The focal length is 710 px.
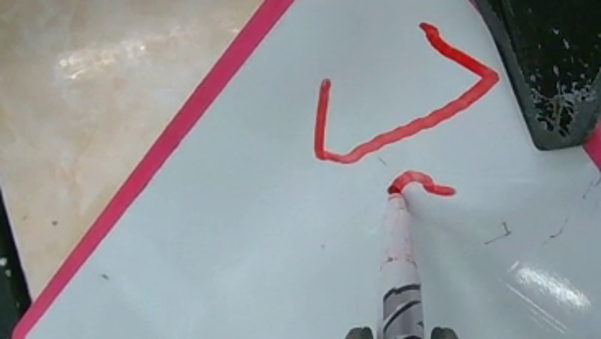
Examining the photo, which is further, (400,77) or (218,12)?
(218,12)

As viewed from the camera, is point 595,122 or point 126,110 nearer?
point 595,122

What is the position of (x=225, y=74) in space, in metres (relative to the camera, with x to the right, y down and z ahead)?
(-0.020, -0.026, 0.207)

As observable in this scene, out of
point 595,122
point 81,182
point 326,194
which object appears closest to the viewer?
point 595,122

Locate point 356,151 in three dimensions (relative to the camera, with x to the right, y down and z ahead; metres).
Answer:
(0.015, -0.005, 0.192)

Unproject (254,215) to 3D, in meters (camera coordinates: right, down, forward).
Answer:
(-0.013, 0.014, 0.219)

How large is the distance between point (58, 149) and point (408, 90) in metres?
0.26

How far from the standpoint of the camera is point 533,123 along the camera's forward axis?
0.15m

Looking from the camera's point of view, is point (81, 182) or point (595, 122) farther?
point (81, 182)

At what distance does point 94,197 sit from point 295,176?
0.675ft

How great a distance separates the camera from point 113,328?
0.917 feet

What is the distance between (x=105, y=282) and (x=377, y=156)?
0.13 m

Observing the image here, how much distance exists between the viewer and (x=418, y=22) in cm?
16.9

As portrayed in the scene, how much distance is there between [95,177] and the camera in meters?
0.39

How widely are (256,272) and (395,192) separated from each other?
0.06 m

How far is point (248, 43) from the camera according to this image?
19.9cm

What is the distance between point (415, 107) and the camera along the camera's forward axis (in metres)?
0.18

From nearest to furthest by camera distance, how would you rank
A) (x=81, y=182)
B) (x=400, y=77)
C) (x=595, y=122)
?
(x=595, y=122) < (x=400, y=77) < (x=81, y=182)

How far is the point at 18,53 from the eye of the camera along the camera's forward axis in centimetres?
39.9

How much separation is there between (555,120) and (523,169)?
0.72 inches

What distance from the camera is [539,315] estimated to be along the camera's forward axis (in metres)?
0.18

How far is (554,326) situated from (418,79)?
7.3 cm

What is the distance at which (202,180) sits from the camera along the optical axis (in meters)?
0.23
